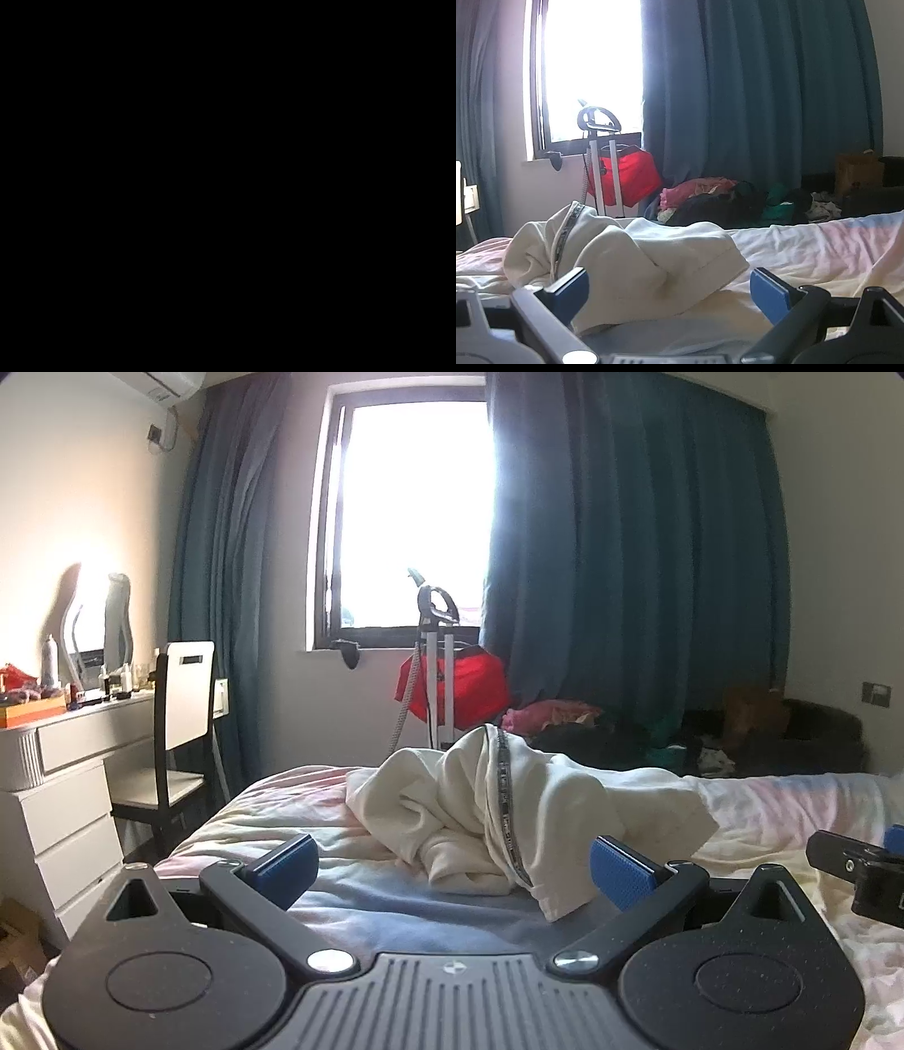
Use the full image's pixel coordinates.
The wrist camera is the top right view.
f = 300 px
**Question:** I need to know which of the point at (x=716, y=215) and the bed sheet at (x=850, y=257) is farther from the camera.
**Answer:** point at (x=716, y=215)

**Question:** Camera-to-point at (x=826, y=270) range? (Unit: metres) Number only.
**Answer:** 0.50

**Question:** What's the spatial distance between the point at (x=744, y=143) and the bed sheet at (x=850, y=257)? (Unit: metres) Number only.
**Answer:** 1.16

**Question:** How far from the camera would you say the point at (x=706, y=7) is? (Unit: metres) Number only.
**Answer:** 1.59

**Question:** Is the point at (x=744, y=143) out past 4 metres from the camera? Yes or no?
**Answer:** No

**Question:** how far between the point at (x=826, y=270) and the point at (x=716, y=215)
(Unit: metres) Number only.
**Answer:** 0.84

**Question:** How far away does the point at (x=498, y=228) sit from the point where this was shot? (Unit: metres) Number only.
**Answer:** 1.83

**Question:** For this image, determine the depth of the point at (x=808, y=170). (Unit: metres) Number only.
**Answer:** 1.66

